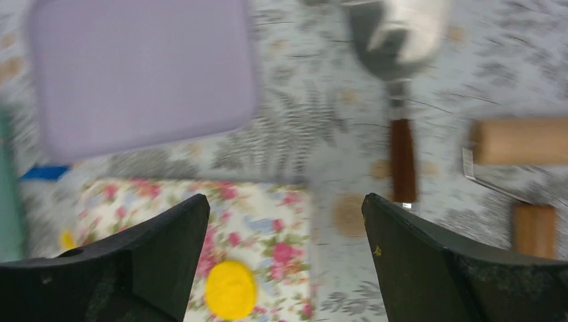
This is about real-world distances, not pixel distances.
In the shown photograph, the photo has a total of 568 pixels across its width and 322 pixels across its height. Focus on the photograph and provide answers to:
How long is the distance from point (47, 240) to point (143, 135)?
20.9 centimetres

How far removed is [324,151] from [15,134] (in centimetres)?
43.2

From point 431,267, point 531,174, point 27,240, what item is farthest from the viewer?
point 27,240

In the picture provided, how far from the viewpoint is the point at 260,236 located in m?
0.32

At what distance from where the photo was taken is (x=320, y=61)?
0.30m

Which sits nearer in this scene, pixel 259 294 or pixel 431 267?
pixel 431 267

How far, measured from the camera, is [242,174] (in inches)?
12.81

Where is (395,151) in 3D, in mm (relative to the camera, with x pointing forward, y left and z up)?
(270, -101, 12)

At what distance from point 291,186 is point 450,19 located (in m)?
0.23

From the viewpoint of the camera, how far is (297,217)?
30.8 centimetres

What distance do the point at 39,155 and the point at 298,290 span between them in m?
0.39

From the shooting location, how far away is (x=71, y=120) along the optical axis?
1.239 feet

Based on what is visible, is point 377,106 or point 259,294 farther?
point 259,294

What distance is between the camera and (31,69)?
0.40 meters

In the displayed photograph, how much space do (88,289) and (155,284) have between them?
33mm

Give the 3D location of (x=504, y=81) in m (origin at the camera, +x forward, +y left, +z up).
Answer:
(0.265, -0.201, 0.077)

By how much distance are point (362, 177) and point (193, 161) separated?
0.629ft

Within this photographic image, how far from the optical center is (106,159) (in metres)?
0.37

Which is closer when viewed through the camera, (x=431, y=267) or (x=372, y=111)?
(x=431, y=267)

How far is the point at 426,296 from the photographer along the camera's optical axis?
0.08 meters

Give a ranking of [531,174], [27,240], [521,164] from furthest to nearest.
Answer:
[27,240] → [531,174] → [521,164]

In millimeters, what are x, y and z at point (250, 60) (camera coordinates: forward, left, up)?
(320, 41, 115)

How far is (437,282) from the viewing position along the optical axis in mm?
77
